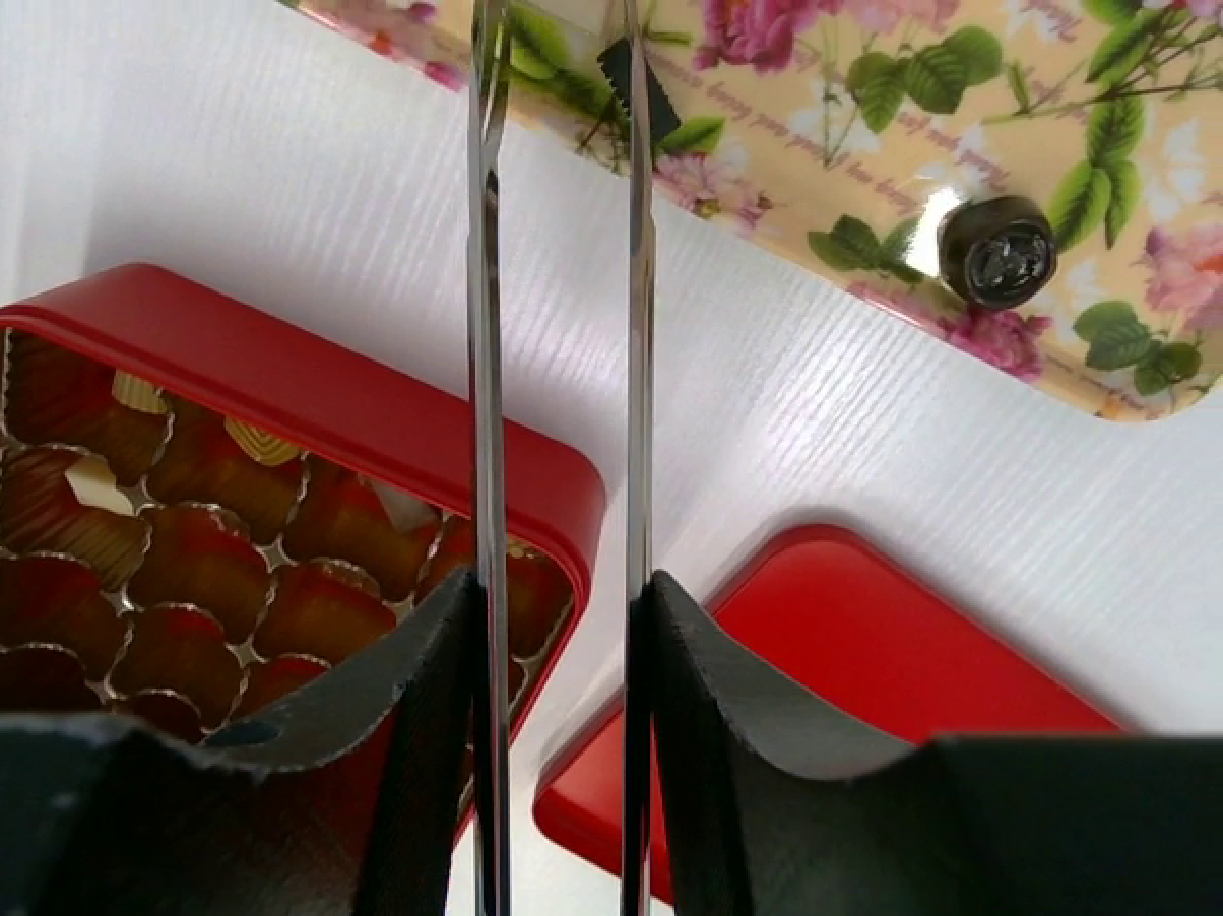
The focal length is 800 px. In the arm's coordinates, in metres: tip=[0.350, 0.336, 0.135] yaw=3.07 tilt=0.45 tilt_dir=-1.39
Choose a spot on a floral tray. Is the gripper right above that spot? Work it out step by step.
Floral tray: at (846, 120)
Spot straight below the gripper: (611, 391)
Error right in the image ≈ 0.060 m
Error up in the image ≈ 0.080 m
Image right, in the arm's axes = (cos(yaw), sin(yaw)) = (cos(3.07), sin(3.07)) = (-0.997, 0.072)
Image up, in the arm's axes = (-sin(yaw), cos(yaw)) = (-0.072, -0.997)
Move = error right × image right + error up × image up = 0.060 × (-0.997, 0.072) + 0.080 × (-0.072, -0.997) = (-0.066, -0.075) m
New position = tip + move = (0.350, 0.336) + (-0.066, -0.075) = (0.284, 0.261) m
Length of the move = √((-0.066)² + (-0.075)²) = 0.100 m
Lined up (within 0.02 m)? 0.100 ≥ 0.02, so no
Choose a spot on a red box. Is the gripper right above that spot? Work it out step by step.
Red box: at (228, 559)
Spot straight below the gripper: (611, 391)
Error right in the image ≈ -0.127 m
Error up in the image ≈ -0.057 m
Image right, in the arm's axes = (cos(yaw), sin(yaw)) = (cos(3.07), sin(3.07)) = (-0.997, 0.072)
Image up, in the arm's axes = (-sin(yaw), cos(yaw)) = (-0.072, -0.997)
Move = error right × image right + error up × image up = -0.127 × (-0.997, 0.072) + (-0.057) × (-0.072, -0.997) = (0.131, 0.048) m
New position = tip + move = (0.350, 0.336) + (0.131, 0.048) = (0.481, 0.384) m
Length of the move = √(0.131² + 0.048²) = 0.140 m
Lined up (within 0.02 m)? 0.140 ≥ 0.02, so no
